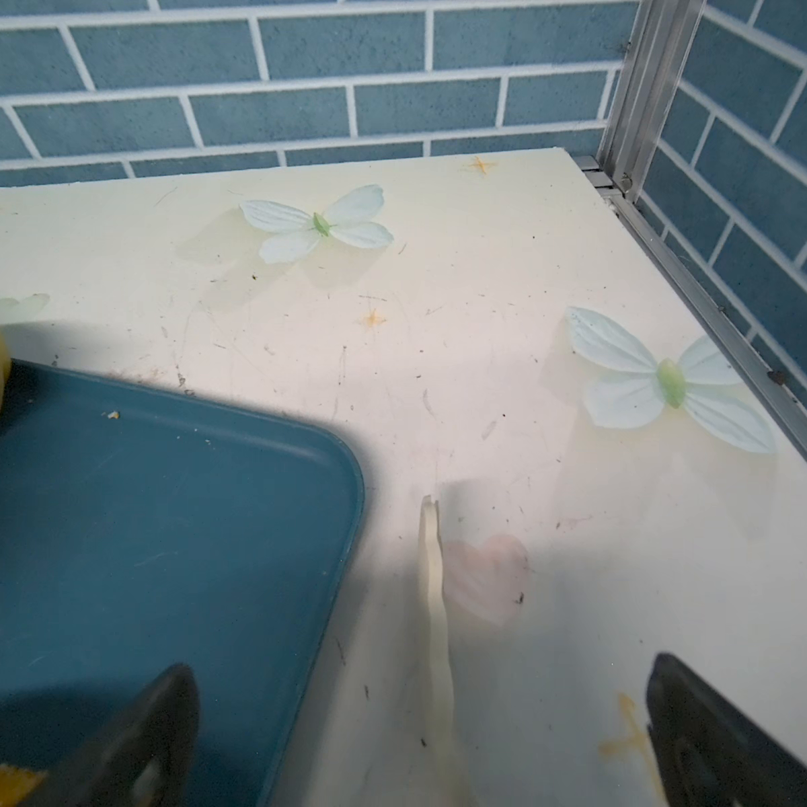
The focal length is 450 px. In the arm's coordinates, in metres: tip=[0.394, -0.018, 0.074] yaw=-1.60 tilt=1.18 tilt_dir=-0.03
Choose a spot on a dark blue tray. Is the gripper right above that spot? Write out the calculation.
Dark blue tray: at (105, 547)
Spot straight below the gripper: (412, 735)
Gap right in the picture ~ -0.116 m
Gap up in the picture ~ 0.057 m
Picture right, in the arm's axes = (cos(yaw), sin(yaw)) = (cos(-1.60), sin(-1.60)) = (-0.029, -1.000)
Picture up, in the arm's axes = (-sin(yaw), cos(yaw)) = (1.000, -0.029)
Move = gap right * picture right + gap up * picture up = -0.116 * (-0.029, -1.000) + 0.057 * (1.000, -0.029) = (0.060, 0.114) m
Goal = tip + move = (0.394, -0.018) + (0.060, 0.114) = (0.454, 0.096) m
Distance to move = sqrt(0.060**2 + 0.114**2) = 0.129 m
Lined up (within 0.02 m)? 0.129 >= 0.02, so no
